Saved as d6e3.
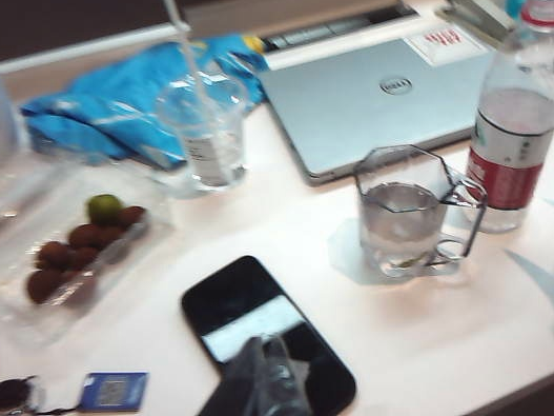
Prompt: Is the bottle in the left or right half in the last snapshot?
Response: right

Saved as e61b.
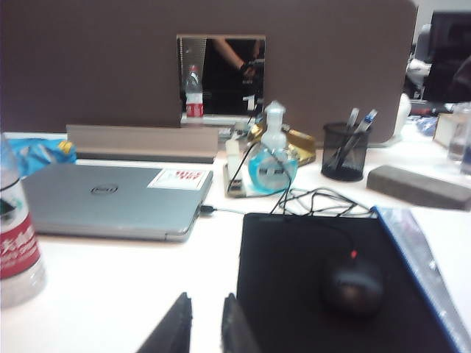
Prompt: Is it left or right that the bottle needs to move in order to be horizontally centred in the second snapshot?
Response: right

